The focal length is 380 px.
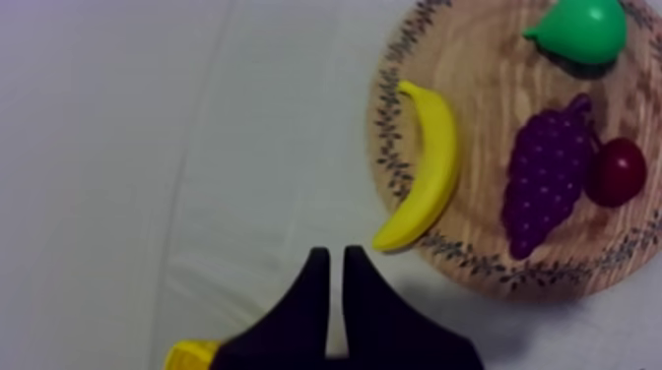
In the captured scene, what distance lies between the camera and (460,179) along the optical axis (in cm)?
33.4

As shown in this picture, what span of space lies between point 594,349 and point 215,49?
1.975 ft

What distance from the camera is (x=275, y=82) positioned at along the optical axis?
46.0 cm

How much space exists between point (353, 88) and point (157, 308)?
1.553 ft

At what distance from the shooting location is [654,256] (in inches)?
9.36

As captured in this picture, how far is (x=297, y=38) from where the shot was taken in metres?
0.449

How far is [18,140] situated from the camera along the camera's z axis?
344 mm

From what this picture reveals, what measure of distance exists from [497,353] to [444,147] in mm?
197

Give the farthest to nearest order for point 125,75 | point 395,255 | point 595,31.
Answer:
point 125,75 → point 395,255 → point 595,31

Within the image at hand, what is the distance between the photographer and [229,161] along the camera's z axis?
488 mm

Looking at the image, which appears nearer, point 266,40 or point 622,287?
point 622,287

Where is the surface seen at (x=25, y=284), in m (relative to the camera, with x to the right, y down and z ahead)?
(-0.419, 0.133, 0.384)

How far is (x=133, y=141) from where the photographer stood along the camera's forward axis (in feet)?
1.564

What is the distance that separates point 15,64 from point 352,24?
0.409 meters

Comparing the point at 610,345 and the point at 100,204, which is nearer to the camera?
the point at 610,345

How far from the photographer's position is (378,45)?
1.284 feet

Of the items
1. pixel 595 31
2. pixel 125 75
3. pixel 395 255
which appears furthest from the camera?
pixel 125 75

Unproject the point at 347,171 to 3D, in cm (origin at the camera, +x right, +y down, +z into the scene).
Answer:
(1.7, -1.7, 39.8)

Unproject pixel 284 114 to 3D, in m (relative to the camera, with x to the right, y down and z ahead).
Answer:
(-0.055, -0.087, 0.448)

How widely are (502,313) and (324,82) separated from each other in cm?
30.8

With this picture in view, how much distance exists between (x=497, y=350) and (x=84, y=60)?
562mm

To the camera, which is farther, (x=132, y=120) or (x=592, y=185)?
(x=132, y=120)

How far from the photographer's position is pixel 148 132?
492mm
